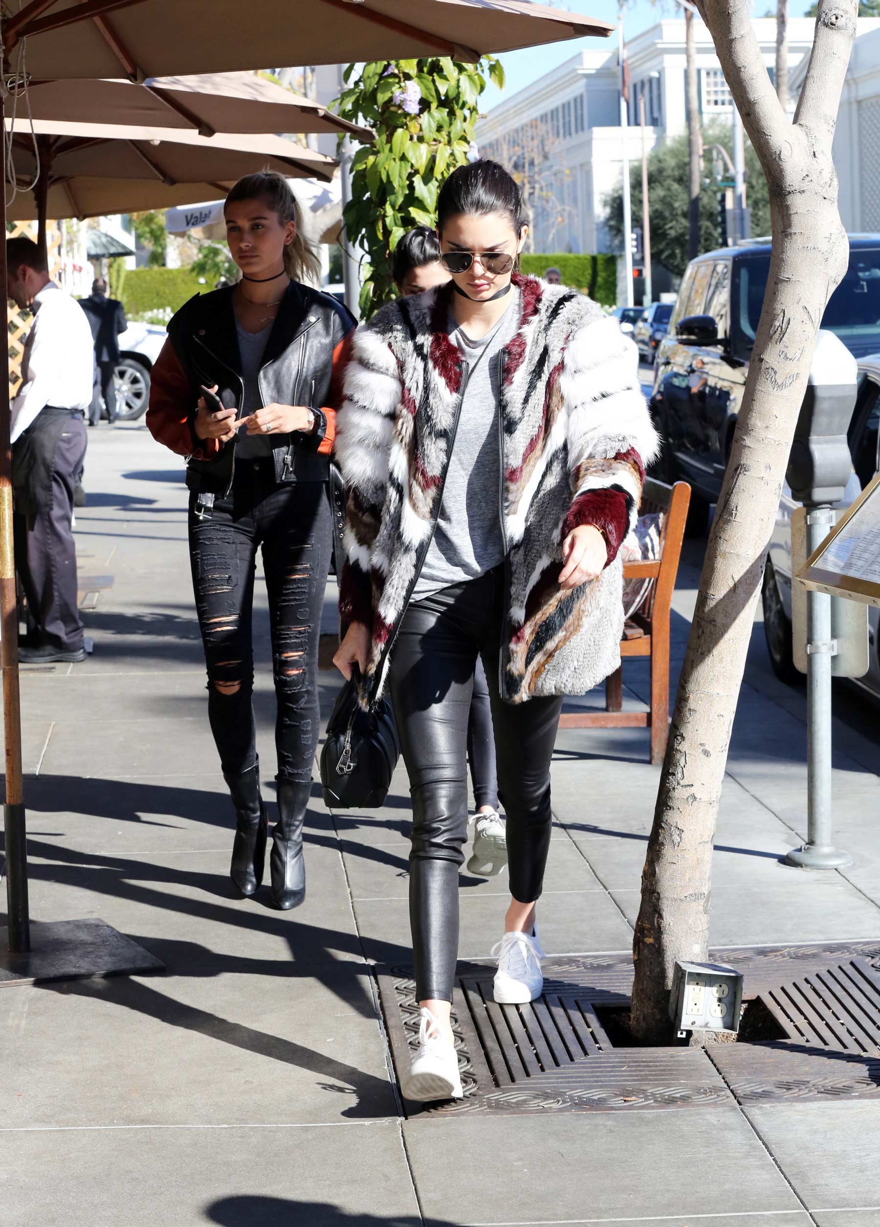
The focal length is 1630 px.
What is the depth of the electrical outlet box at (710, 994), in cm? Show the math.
Opposite edges: (679, 960), (679, 1037)
Actual span ≈ 17.9 cm
Span in pixels = 1037 - 960 = 77 px
Depth = focal length * actual span / span in pixels = 1630 * 17.9 / 77 = 378.9 cm
